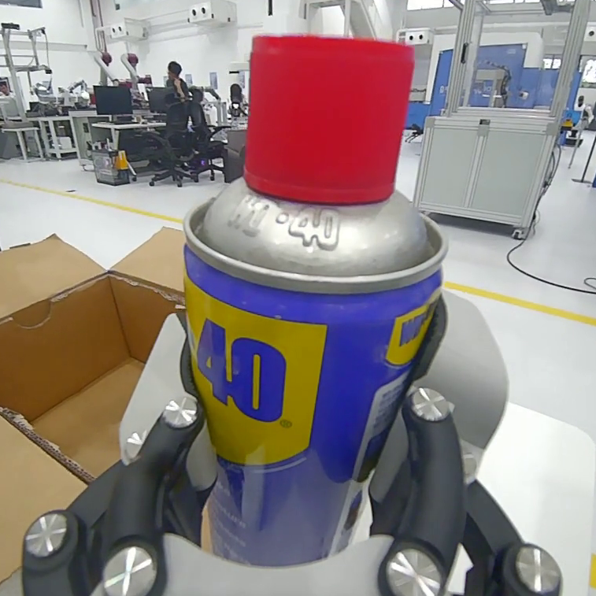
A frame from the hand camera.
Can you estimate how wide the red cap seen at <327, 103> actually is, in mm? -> 30 millimeters
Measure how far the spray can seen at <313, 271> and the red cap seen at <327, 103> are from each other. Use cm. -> 3.0 centimeters
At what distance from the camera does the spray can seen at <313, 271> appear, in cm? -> 7.2 centimeters
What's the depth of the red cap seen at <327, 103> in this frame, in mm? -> 65 millimeters
